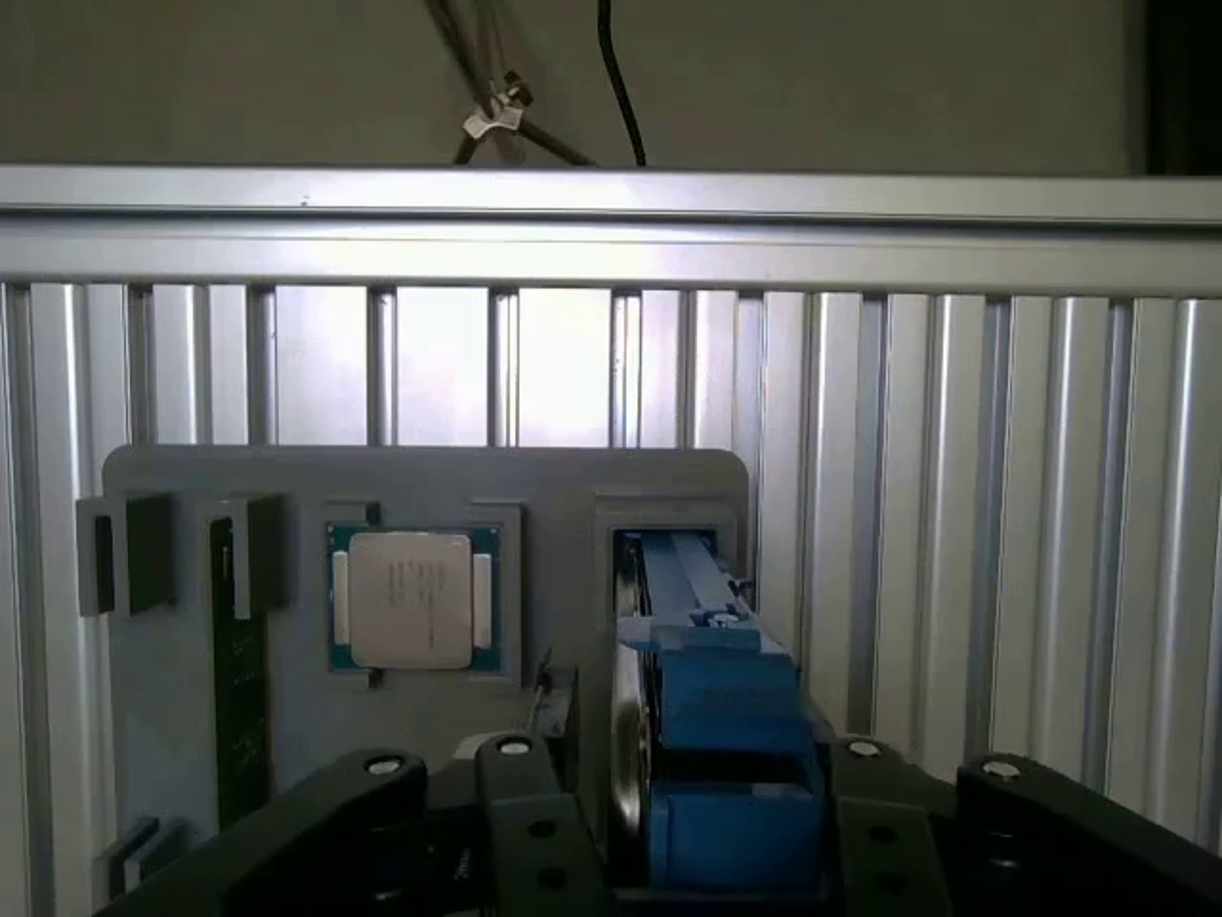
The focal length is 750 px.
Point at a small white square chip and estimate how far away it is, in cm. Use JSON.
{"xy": [409, 577], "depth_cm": 22.3}
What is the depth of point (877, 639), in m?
0.246
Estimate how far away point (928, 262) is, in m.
0.240
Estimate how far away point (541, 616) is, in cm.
23.7
